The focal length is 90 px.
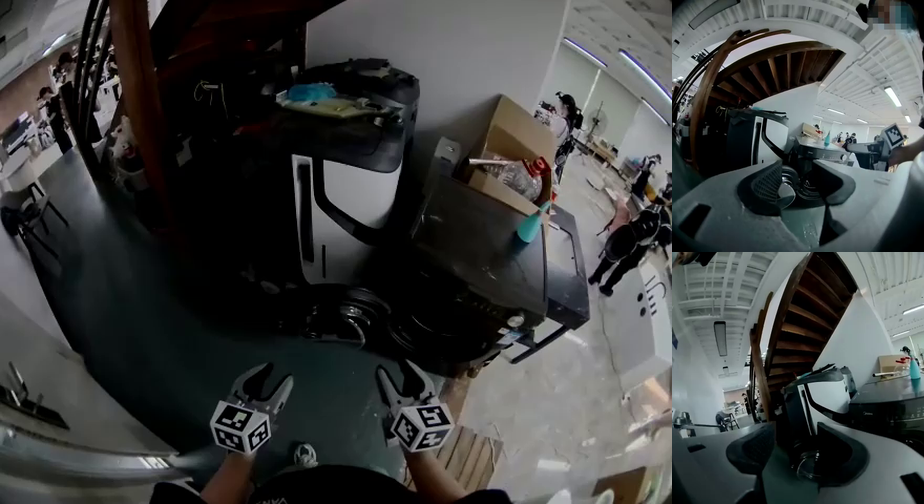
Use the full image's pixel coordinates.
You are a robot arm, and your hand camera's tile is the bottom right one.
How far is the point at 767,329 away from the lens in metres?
1.357

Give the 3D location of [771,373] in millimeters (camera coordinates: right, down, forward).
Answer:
(-486, -82, 1571)

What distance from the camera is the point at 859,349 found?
4.748 ft

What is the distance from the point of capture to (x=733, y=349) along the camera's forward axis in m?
2.240

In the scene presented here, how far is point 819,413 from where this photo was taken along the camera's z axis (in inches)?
27.98

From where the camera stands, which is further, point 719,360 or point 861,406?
point 719,360

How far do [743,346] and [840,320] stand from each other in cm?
265.8

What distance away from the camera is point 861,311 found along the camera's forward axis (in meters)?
1.248

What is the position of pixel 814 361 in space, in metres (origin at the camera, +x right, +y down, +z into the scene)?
(0.403, -0.416, 2.096)

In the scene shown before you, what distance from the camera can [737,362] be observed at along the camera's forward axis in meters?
3.148

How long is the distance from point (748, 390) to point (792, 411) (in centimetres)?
262.6

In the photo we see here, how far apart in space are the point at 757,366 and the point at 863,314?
226.4 cm

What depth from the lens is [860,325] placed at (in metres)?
1.340

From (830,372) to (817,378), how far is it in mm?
137

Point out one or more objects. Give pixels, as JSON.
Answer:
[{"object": "door glass", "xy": [918, 446]}]

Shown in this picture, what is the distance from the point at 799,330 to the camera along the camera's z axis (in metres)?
1.296

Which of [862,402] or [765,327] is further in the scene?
[765,327]

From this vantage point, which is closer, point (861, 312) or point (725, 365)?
point (861, 312)
